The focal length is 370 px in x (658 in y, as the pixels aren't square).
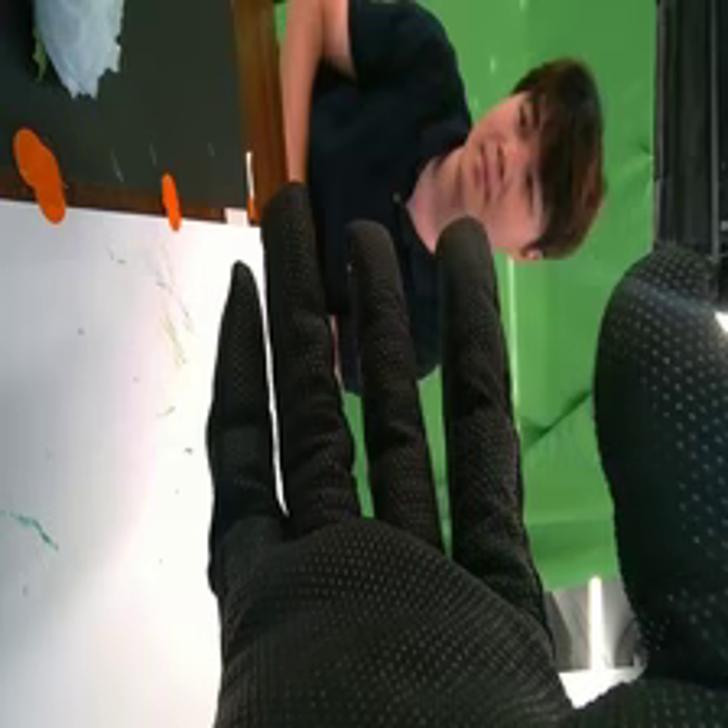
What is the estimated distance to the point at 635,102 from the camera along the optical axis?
1268mm

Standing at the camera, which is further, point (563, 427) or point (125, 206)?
point (563, 427)

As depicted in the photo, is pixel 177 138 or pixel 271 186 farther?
pixel 271 186

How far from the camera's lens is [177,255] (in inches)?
9.20

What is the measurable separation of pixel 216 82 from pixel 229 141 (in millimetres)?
27

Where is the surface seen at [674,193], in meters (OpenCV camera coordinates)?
(1.899, -0.586, 2.252)

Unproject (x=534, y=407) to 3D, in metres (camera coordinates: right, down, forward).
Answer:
(0.687, 0.107, 1.506)

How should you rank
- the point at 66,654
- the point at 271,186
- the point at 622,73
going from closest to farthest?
the point at 66,654, the point at 271,186, the point at 622,73

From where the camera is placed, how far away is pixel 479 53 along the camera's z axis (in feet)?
3.99

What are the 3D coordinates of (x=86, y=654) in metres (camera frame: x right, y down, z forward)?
(-0.122, 0.071, 0.157)

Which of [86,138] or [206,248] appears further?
[206,248]

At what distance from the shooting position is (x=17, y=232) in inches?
5.50

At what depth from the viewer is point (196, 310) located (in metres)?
0.25

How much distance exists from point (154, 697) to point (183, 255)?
148mm

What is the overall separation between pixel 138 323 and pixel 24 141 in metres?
0.07

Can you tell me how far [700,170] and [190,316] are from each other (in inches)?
112.78

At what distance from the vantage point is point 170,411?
0.22 meters

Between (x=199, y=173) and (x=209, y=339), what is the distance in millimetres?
68

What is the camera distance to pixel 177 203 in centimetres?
23.7

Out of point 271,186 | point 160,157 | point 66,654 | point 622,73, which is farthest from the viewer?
point 622,73

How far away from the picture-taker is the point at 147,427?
0.20 meters

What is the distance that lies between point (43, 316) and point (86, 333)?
0.02 meters

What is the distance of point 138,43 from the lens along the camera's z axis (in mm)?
210
